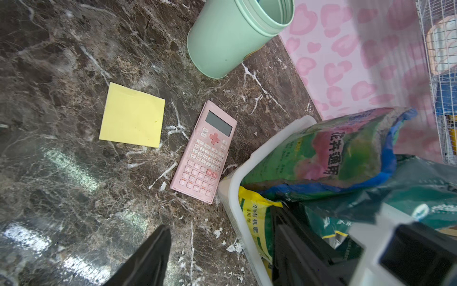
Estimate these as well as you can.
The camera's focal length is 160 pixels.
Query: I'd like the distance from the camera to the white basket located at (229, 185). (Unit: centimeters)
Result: 20.7 cm
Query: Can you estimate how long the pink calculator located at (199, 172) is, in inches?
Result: 6.2 in
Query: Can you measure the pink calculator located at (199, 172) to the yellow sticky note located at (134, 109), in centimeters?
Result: 13.4 cm
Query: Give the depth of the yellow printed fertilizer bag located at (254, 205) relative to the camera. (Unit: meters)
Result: 0.214 m
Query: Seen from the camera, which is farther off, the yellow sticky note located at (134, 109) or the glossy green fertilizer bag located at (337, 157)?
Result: the yellow sticky note
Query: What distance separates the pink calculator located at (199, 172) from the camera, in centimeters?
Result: 27.4 cm
